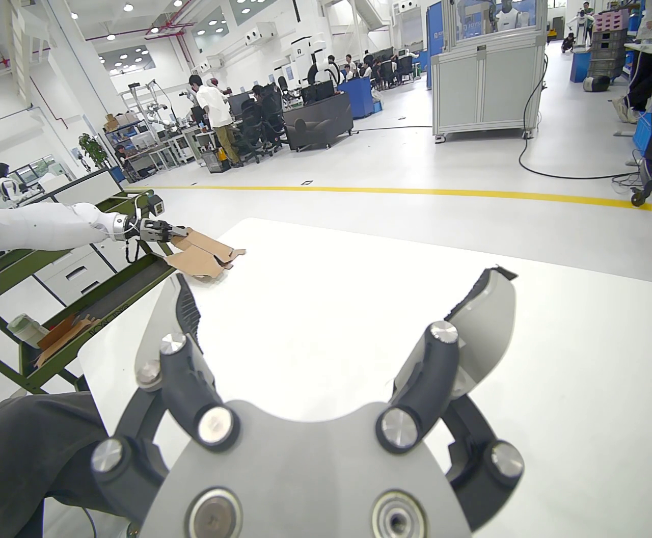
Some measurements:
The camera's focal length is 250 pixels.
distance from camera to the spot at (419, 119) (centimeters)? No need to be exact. Maybe 350 centimeters.
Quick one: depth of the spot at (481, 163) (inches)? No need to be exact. I'd say 83 inches.
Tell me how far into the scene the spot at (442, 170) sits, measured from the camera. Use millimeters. I'd estimate 2201 millimeters.
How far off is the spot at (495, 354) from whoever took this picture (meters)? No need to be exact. 0.07 meters, roughly.
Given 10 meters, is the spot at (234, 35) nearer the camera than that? yes
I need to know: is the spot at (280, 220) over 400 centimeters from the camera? no
